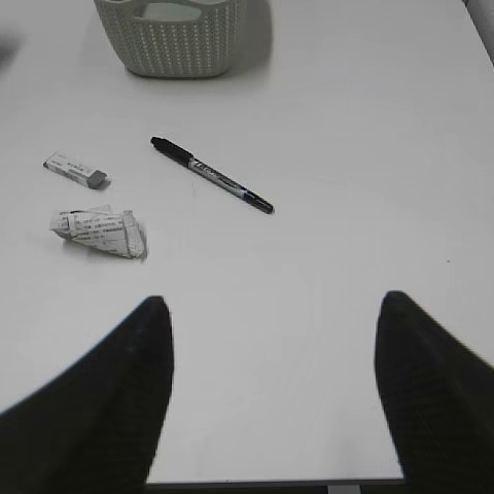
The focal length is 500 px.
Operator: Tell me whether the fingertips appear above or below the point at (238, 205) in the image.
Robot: below
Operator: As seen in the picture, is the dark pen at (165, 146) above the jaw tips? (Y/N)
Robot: Y
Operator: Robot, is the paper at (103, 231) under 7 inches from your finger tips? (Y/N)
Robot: N
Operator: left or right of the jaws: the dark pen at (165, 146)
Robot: left
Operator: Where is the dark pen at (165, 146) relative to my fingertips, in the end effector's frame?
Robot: 3.9 inches left, 2.1 inches down, 14.3 inches forward
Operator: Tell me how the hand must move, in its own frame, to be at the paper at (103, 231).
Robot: 5.1 inches left, 3.5 inches down, 10.0 inches forward
